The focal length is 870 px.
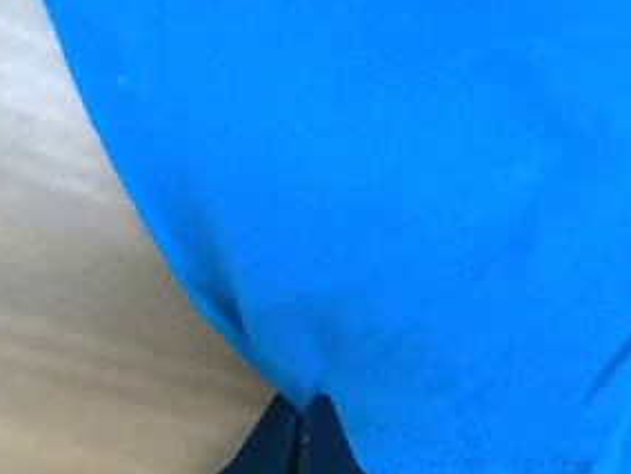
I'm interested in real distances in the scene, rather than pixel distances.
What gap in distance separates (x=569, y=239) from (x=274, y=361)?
54 mm

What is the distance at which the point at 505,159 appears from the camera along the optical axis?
13.8 centimetres

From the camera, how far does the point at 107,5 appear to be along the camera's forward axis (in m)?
0.128

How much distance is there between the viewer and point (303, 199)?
0.140 metres

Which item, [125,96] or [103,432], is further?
[103,432]

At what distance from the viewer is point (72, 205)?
0.140 m

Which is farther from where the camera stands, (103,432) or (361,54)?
(103,432)

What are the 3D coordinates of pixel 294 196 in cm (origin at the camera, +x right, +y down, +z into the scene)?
(-0.3, -0.6, 14.0)

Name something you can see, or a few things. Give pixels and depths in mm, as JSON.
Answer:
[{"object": "teal-blue t-shirt", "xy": [554, 99], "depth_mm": 134}]

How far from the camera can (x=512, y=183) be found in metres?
0.139

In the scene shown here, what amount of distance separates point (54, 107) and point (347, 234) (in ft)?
0.161

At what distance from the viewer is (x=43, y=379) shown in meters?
0.153

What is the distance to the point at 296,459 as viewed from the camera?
0.363 feet

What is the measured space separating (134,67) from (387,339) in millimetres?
60

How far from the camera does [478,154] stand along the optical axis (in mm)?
138

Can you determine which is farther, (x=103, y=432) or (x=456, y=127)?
(x=103, y=432)

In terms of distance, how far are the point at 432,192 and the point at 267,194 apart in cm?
2.6

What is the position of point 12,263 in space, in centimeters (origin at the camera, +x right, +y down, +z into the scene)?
(-5.0, 0.5, 14.4)
